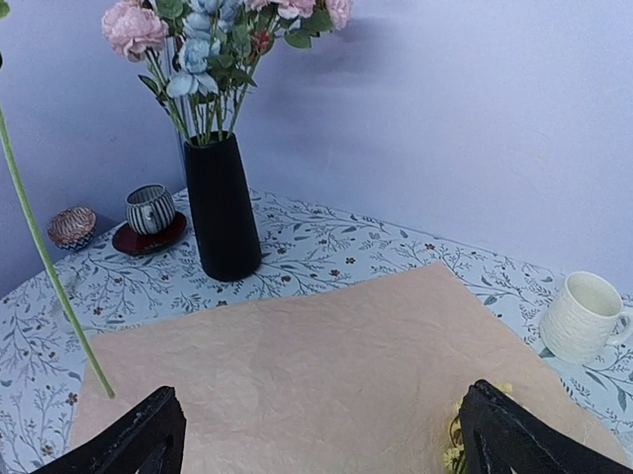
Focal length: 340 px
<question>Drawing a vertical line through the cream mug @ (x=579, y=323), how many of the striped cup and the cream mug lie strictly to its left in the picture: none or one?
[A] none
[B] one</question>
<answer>[B] one</answer>
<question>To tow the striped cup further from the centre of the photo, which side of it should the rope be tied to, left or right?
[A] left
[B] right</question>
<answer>[A] left</answer>
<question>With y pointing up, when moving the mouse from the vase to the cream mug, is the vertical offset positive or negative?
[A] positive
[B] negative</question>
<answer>[B] negative</answer>
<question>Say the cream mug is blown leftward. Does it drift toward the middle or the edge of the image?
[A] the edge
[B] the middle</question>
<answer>[B] the middle</answer>
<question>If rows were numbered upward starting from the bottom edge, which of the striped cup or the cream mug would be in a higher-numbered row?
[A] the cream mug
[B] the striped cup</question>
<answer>[B] the striped cup</answer>
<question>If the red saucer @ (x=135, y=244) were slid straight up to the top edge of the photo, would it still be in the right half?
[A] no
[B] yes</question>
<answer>[A] no</answer>
